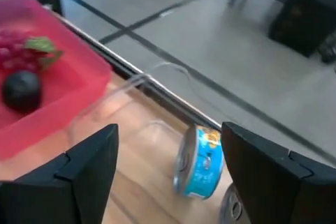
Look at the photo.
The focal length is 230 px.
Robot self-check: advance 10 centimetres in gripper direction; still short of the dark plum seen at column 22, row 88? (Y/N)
Y
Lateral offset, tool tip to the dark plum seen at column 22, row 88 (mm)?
183 millimetres to the left
